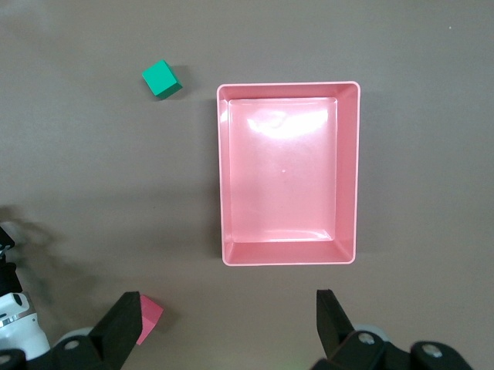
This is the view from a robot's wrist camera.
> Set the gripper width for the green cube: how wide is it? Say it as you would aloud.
Five centimetres
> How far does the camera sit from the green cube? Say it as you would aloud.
Fifty-five centimetres
